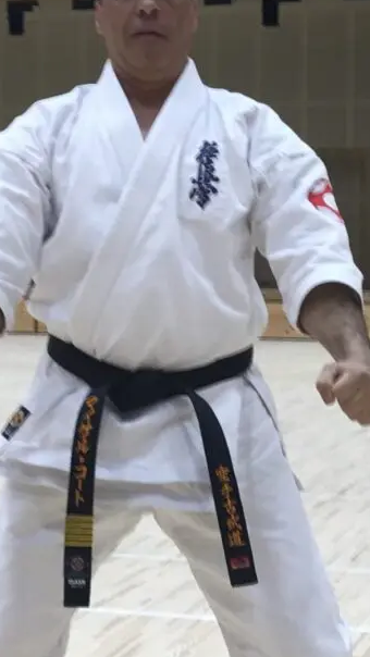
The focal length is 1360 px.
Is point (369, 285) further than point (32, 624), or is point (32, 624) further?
point (369, 285)

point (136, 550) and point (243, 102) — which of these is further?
point (136, 550)

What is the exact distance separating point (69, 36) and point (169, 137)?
1880 centimetres

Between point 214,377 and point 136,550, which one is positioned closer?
point 214,377

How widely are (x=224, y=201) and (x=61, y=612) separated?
2.18ft

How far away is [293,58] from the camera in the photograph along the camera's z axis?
1960 centimetres

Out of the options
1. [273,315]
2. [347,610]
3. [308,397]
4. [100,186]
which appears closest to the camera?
[100,186]

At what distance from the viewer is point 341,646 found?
2.03 meters

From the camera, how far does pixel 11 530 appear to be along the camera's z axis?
2038 millimetres

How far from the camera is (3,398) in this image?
9.54 meters

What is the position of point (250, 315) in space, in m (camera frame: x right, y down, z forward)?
(0.10, -0.02, 2.07)

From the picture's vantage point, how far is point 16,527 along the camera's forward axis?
80.1 inches

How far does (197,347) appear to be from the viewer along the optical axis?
2.02 metres

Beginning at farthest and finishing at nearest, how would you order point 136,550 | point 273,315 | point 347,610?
point 273,315 > point 136,550 > point 347,610

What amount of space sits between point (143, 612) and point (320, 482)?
8.39ft

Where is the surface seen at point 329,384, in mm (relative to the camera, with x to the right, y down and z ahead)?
(197, 77, 1863)

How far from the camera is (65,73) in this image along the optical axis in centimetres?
2032

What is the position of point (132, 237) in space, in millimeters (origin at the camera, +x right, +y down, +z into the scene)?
(-75, -129, 1950)

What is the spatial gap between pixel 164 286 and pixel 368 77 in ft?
59.0

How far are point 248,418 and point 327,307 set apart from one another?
0.73 ft

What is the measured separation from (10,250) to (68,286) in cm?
10

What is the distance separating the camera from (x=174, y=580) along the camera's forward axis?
176 inches

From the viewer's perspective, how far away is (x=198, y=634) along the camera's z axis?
3.77 metres
